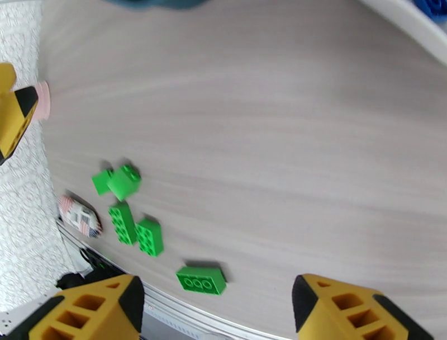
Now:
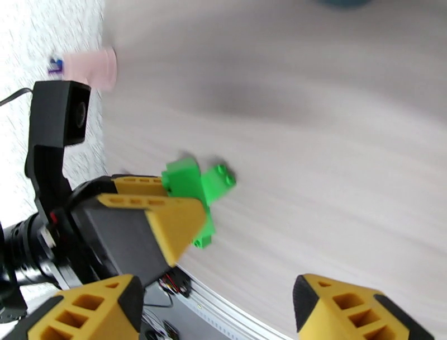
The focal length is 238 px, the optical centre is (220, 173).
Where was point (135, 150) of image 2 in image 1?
[71, 169]
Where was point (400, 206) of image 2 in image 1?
[281, 165]
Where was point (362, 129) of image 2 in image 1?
[226, 104]
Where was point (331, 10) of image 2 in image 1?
[191, 12]
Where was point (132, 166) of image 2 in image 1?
[72, 184]
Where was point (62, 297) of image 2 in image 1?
on the gripper
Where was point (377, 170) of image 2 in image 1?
[247, 137]
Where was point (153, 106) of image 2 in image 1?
[78, 126]
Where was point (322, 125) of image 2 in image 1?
[193, 110]
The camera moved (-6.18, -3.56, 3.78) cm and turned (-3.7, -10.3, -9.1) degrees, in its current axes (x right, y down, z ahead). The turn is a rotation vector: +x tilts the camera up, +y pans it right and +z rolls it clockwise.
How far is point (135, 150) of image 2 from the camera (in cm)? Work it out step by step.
In image 1: (71, 169)
Lens distortion: too large to triangulate
Estimated depth: about 41.6 cm
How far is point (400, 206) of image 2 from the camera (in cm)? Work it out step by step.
In image 1: (281, 165)
Lens distortion: too large to triangulate
Estimated depth: about 15.0 cm
